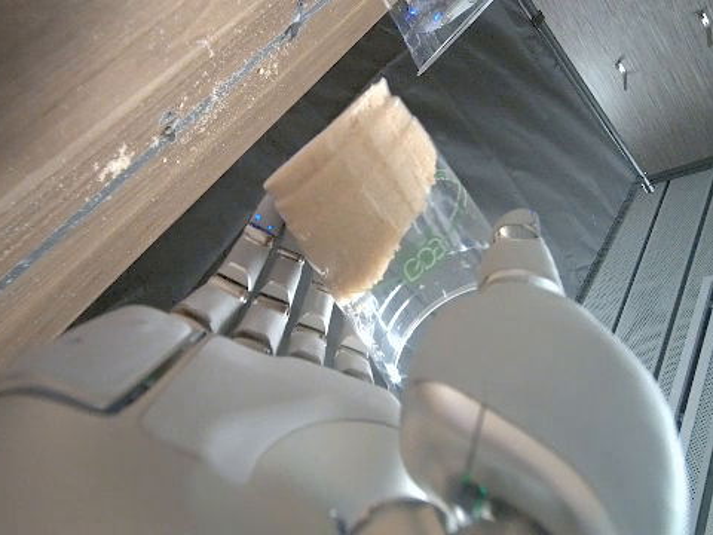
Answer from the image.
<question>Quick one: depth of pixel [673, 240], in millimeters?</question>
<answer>Roughly 1849 millimeters.</answer>
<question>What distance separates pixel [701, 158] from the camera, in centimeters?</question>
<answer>Pixel [701, 158] sits about 207.3 centimeters away.</answer>
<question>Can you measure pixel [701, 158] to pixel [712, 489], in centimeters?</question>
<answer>They're about 181.9 centimeters apart.</answer>
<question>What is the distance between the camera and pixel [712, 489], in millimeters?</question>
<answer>Somewhere near 1129 millimeters.</answer>
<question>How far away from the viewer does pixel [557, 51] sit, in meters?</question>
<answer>It's 1.015 meters away.</answer>
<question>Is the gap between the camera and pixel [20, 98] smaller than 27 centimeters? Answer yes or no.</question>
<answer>Yes.</answer>
